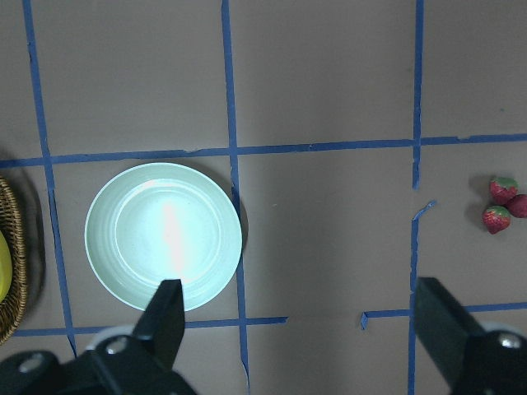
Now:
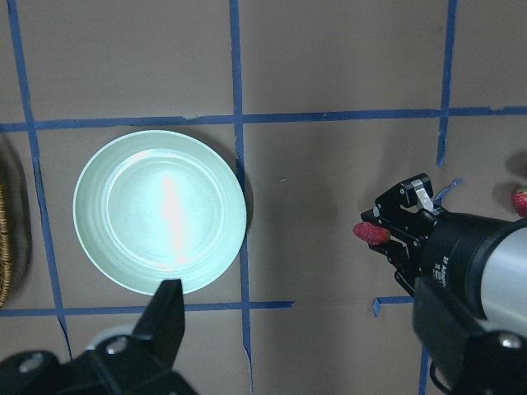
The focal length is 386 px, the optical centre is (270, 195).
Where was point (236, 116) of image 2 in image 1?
[231, 148]
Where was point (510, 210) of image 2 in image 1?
[481, 228]
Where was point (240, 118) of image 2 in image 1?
[235, 151]
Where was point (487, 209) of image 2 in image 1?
[460, 228]
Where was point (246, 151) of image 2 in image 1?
[241, 180]
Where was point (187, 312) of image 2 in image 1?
[187, 328]
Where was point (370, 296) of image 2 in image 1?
[357, 311]
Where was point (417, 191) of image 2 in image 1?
moved
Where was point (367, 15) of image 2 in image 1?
[345, 59]
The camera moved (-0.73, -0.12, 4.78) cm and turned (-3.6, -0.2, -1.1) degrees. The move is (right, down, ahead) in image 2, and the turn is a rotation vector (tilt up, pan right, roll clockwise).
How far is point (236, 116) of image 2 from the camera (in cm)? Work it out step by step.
Match in image 1: (231, 148)
Lens distortion: small
With the camera's turn undone = (231, 148) rotated by (3.6, 0.2, 1.1) degrees = (233, 122)
Disparity in y = 122 - 116 = 6 px, too small to triangulate
Estimated depth ≈ 43.2 cm
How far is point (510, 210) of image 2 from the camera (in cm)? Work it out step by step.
Match in image 1: (481, 228)
Lens distortion: small
With the camera's turn undone = (481, 228) rotated by (3.6, 0.2, 1.1) degrees = (482, 208)
Disparity in x = 482 - 510 = -28 px
Pixels from centre = 482 - 270 = 212 px
Depth = (focal length · move right - pixels from centre · move ahead) / disparity = (386 · (-0.73) - 212 · 4.78) / (-28) = (-281.78 - 1013.36) / (-28) = -1295.14 / (-28) = 46.3 cm
